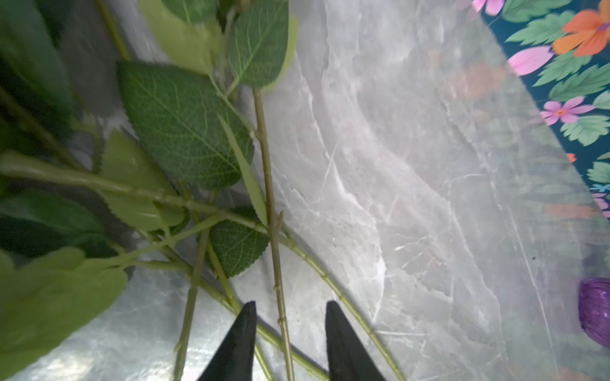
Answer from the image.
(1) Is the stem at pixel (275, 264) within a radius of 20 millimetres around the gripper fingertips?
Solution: Nope.
